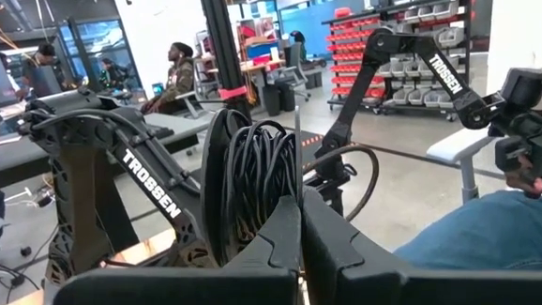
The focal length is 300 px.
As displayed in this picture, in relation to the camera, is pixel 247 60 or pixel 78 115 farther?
pixel 247 60

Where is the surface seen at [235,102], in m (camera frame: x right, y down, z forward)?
(-0.072, -0.101, 0.624)

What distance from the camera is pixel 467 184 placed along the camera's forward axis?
991 millimetres

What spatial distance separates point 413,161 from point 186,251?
8.407 feet

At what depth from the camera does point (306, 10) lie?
5.227m

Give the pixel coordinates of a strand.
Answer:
[375, 170]

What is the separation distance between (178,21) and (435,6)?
3854 mm

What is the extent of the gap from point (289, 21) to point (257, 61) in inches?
42.27

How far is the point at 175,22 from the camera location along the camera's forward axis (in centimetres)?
507.2

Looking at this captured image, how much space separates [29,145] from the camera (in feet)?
2.952

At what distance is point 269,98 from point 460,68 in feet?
8.868

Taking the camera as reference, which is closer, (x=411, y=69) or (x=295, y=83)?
(x=411, y=69)

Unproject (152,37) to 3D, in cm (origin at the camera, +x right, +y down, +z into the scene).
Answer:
(-197.5, -192.2, 507.3)

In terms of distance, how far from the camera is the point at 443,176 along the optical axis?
7.323 feet

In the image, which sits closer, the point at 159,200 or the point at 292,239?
the point at 292,239

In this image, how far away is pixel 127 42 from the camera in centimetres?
498.7

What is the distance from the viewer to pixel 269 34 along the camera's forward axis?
5.402 m

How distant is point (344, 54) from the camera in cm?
395.4
